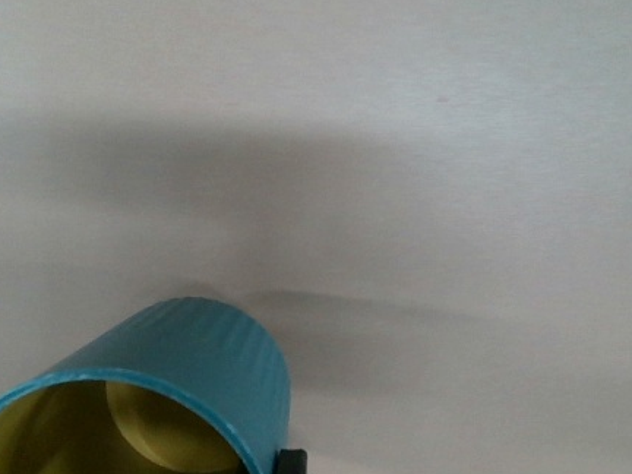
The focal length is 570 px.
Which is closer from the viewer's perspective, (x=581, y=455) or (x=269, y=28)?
(x=269, y=28)

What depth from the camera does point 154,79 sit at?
0.761ft

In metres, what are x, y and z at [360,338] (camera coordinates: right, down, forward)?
(0.019, 0.044, 0.245)

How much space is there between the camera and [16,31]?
0.762 ft

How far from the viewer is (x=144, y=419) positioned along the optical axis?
212mm

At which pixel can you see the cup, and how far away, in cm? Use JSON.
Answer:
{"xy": [123, 463], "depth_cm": 19.9}

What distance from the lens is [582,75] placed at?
0.222m

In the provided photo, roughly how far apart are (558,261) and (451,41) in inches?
3.87

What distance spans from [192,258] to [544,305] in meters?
0.151

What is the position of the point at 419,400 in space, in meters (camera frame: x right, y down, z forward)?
(0.046, 0.073, 0.248)

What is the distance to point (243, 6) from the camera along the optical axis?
0.226 m

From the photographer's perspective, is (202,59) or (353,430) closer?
(202,59)

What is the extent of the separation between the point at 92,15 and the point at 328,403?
0.189 m

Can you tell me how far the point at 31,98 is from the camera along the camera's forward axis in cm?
23.6

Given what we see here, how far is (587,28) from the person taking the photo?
0.219 metres

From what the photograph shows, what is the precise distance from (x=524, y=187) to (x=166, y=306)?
0.148 meters

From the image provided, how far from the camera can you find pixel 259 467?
12.9 centimetres
